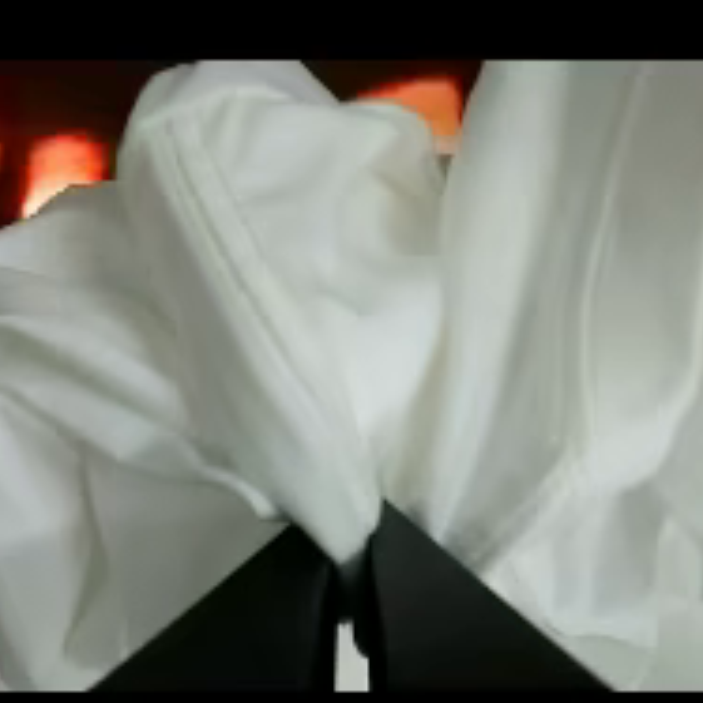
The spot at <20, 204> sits 198mm from the camera.
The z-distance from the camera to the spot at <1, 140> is 191mm.
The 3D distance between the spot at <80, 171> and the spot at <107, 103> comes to 16mm.
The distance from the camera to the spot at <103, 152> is 201mm.
